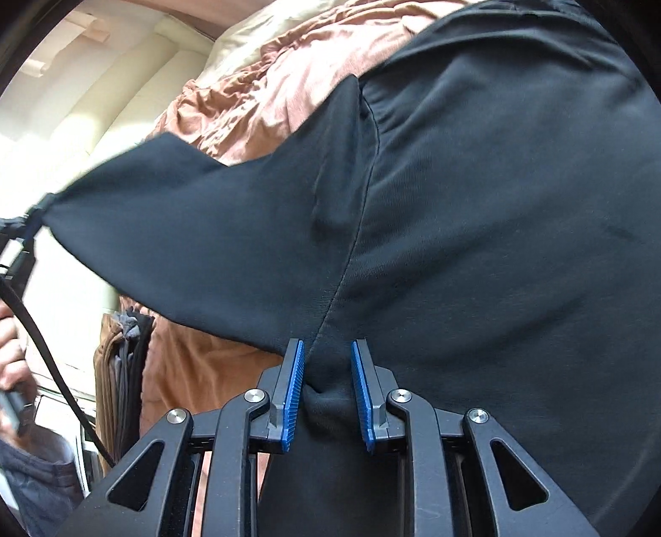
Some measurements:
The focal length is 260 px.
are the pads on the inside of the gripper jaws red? no, the pads on the inside of the jaws are blue.
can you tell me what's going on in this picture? a dark garment is spread out in front of a gripper while another gripper holds it at the left, with rumpled fabric and a folded pile of cloth behind it.
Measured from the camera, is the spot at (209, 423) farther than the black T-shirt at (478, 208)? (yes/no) No.
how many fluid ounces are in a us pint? there are 16 us fluid ounces in a us pint.
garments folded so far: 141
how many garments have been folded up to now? 141 garments have been folded so far.
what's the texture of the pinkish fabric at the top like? wrinkled and bunched up
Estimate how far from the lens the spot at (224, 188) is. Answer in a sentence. The estimated depth of the spot at (224, 188) from the camera is 204 millimetres.
